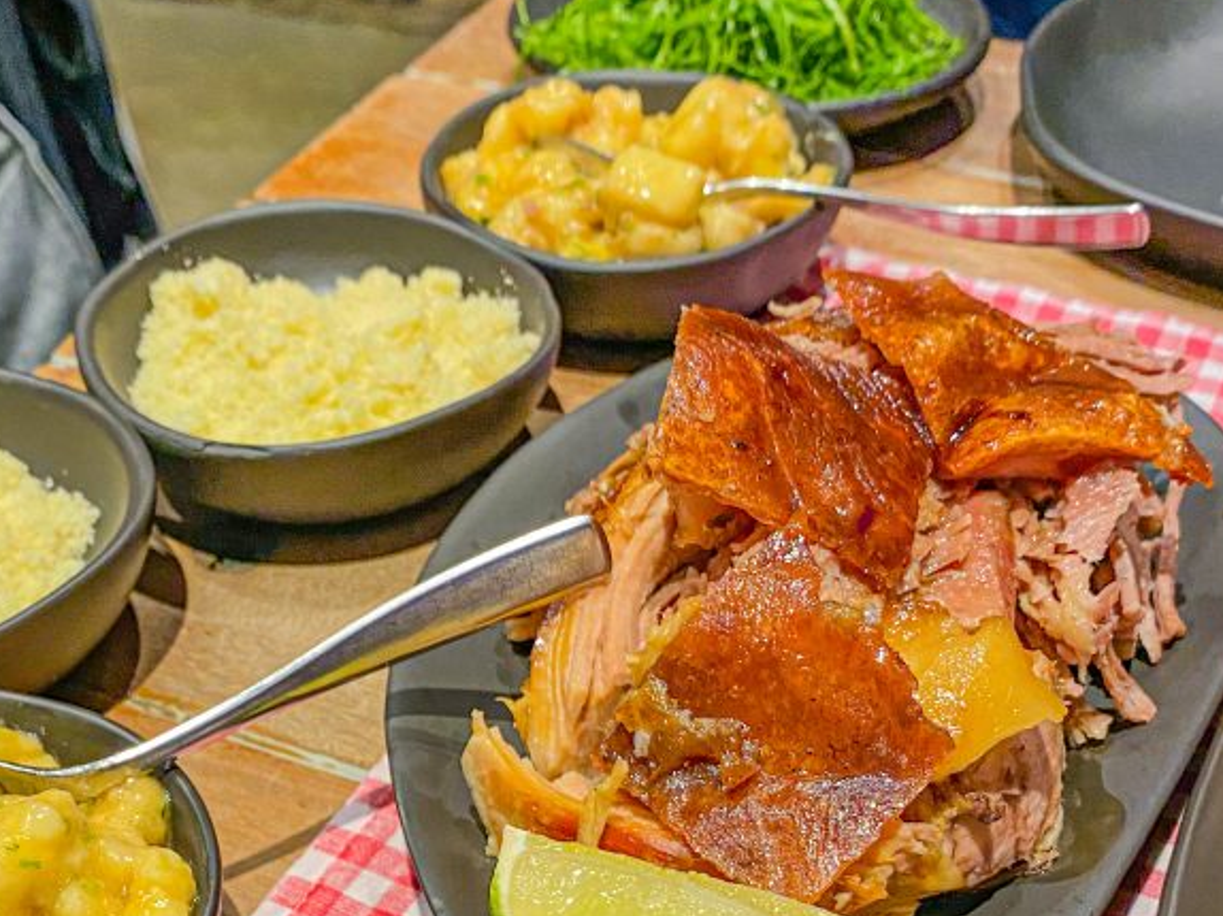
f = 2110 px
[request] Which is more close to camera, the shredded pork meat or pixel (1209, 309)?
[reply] The shredded pork meat
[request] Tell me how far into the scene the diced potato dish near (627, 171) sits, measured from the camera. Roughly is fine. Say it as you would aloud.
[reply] Fifty-five centimetres
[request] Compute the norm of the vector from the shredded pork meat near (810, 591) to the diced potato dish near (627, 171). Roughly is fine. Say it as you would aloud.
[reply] Twenty centimetres
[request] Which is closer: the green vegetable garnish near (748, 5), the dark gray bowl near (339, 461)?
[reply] The dark gray bowl
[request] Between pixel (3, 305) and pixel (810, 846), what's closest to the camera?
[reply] Pixel (810, 846)
